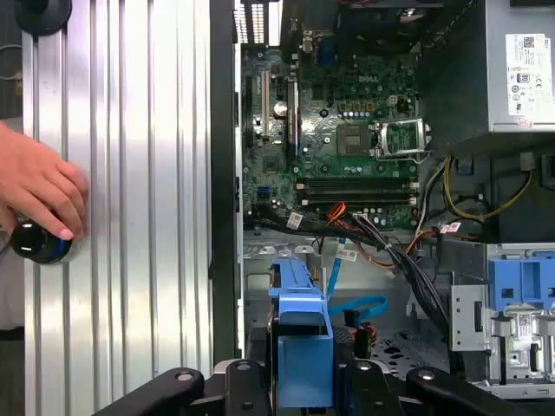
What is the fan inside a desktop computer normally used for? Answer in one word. Cooling
What's the 3D distance the spot at (40, 242) to pixel (520, 141)? That's roughly 56.0 cm.
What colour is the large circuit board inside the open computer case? The circuit board is green.
Say which is nearer to the lens: pixel (520, 141) or pixel (301, 359). Pixel (301, 359) is closer to the camera.
the spot at (40, 242) further from lens than pixel (516, 17) yes
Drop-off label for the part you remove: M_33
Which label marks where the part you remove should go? The part should go to the spot labelled M_33.
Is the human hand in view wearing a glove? No, it's bare.
What is the distance between the camera and pixel (361, 160)? Somewhere near 46.0 cm.
